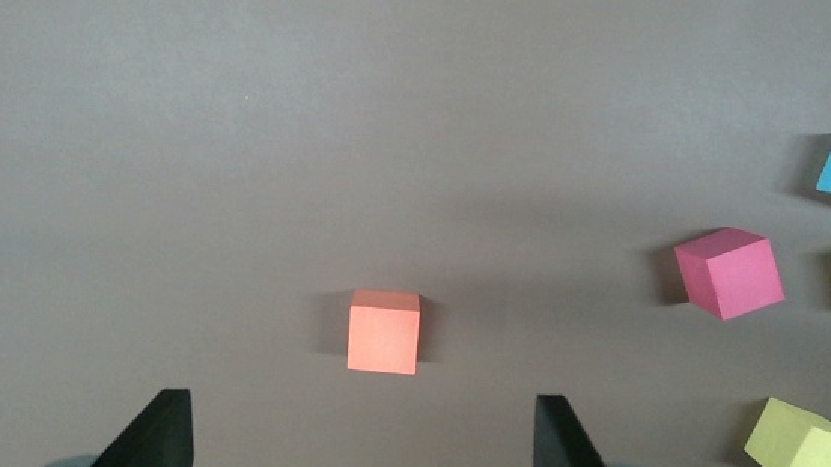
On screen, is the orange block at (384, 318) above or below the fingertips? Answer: above
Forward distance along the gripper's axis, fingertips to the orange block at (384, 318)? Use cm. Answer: ~35.5 cm
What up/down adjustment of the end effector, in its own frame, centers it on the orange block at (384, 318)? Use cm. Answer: down 7.2 cm
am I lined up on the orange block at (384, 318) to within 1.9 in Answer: no
